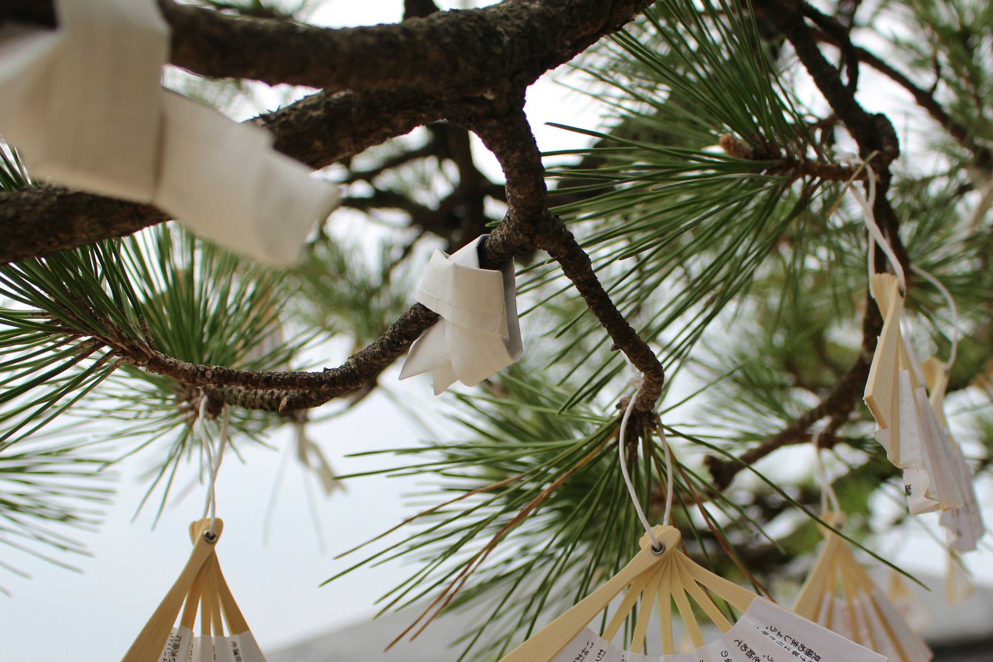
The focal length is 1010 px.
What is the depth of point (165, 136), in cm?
25.4
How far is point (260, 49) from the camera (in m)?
0.252
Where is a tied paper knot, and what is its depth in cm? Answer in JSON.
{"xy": [466, 320], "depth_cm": 33.9}
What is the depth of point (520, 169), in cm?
31.1
